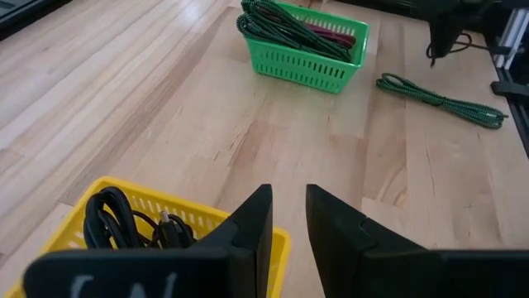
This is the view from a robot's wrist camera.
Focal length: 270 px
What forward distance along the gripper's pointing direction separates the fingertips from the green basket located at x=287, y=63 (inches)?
10.6 in
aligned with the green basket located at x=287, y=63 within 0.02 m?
no
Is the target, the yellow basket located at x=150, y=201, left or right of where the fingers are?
left
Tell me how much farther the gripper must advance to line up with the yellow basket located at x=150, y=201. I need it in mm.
80 mm
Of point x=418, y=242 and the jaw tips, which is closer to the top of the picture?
the jaw tips
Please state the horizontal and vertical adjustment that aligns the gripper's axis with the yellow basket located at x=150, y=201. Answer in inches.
left by 3.9 in and down by 1.9 in
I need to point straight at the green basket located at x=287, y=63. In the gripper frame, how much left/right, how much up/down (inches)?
right by 0.6 in and up by 1.8 in
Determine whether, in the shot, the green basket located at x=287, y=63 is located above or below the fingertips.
above
